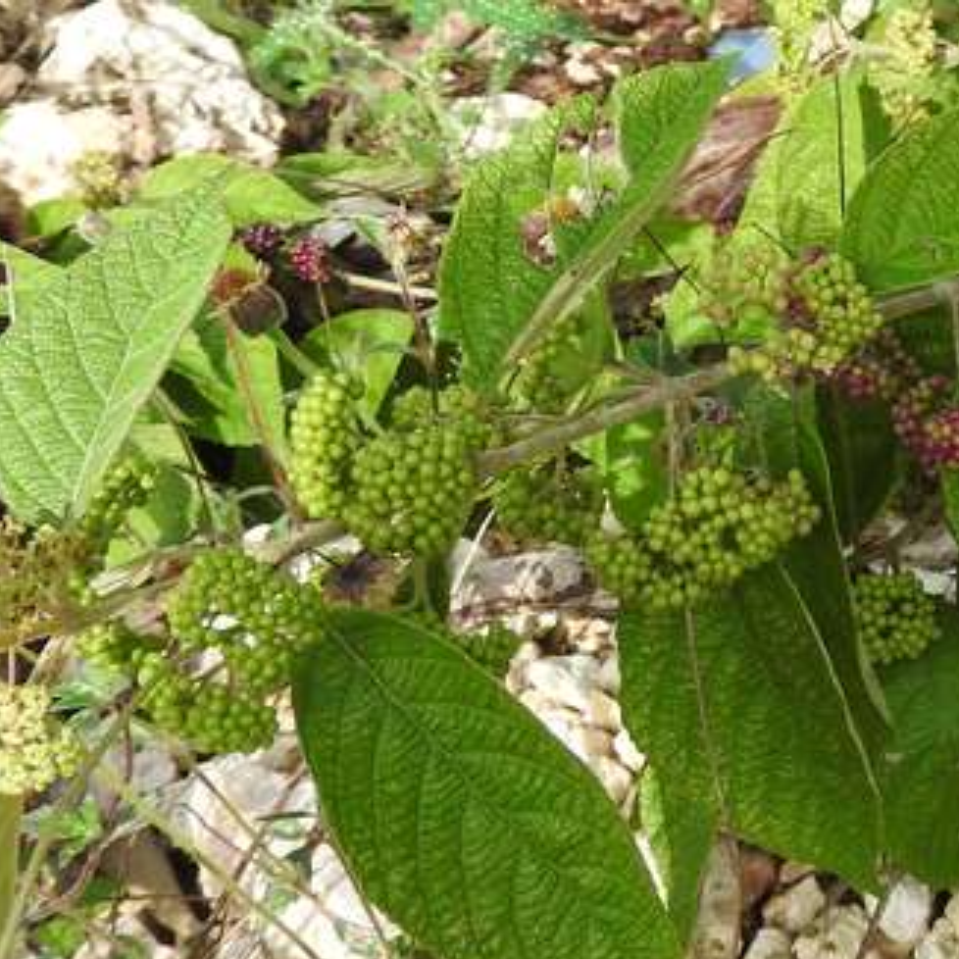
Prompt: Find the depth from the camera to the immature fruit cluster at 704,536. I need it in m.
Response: 0.643 meters

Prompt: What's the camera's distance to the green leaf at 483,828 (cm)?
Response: 60.4 centimeters

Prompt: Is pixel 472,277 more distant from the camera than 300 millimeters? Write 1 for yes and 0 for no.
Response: 1

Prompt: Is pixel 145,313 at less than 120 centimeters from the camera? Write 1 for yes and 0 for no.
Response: 1

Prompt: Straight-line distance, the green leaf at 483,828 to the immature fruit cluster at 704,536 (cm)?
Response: 8.8 centimeters

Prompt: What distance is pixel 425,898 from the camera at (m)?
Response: 0.601 meters

